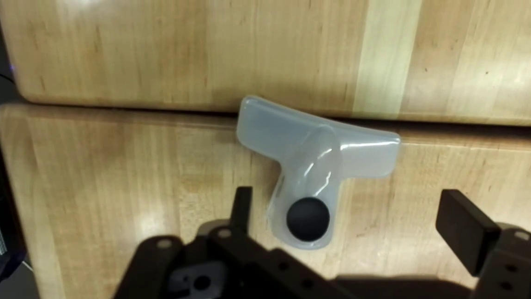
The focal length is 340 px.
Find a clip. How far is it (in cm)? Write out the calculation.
Pixel: (310, 178)
Endpoints: (289, 245), (322, 117)
Apparent size = sqrt((322 - 289)**2 + (245 - 117)**2) = 132 px
Actual size ~ 6.5 cm
Distance from the camera = focal length * actual size / apparent size = 340 * 6.5 / 132 = 16.7 cm
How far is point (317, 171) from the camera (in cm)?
16.5
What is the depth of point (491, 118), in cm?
18.8
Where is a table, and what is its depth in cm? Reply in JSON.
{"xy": [127, 175], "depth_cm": 19.7}
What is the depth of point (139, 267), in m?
0.097
